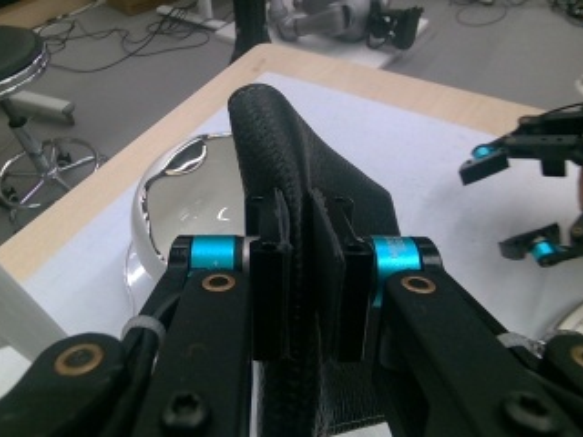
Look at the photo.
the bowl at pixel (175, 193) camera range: 26 cm
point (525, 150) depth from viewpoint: 35 cm
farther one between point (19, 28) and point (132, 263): point (19, 28)
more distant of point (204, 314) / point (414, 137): point (414, 137)
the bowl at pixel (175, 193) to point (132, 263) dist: 11 cm
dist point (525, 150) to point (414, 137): 14 cm
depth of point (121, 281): 34 cm
